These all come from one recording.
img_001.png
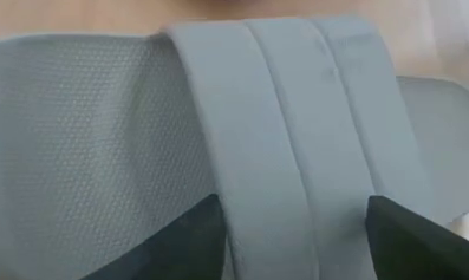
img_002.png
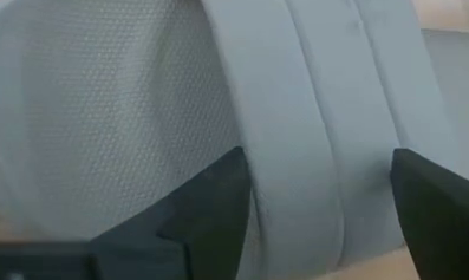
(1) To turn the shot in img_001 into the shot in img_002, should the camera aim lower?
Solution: Yes.
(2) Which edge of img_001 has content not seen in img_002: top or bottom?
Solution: Top.
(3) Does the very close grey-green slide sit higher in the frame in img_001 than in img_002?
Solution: No.
